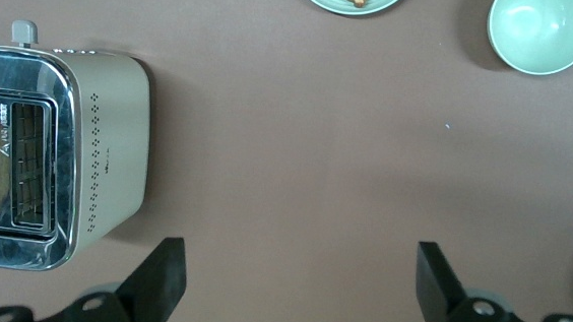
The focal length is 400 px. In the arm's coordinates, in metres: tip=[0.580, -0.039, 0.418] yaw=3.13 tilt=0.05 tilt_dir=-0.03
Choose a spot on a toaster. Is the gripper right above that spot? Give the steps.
Toaster: at (69, 155)
Spot straight below the gripper: (333, 131)
Gap right in the picture ≈ -0.282 m
Gap up in the picture ≈ -0.001 m
Picture right, in the arm's axes = (cos(yaw), sin(yaw)) = (cos(3.13), sin(3.13)) = (-1.000, 0.012)
Picture up, in the arm's axes = (-sin(yaw), cos(yaw)) = (-0.012, -1.000)
Move = gap right * picture right + gap up * picture up = -0.282 * (-1.000, 0.012) + (-0.001) * (-0.012, -1.000) = (0.282, -0.002) m
New position = tip + move = (0.580, -0.039) + (0.282, -0.002) = (0.862, -0.041) m
Distance to move = sqrt(0.282^2 + (-0.002)^2) = 0.282 m
Lined up (within 0.02 m)? 0.282 >= 0.02, so no
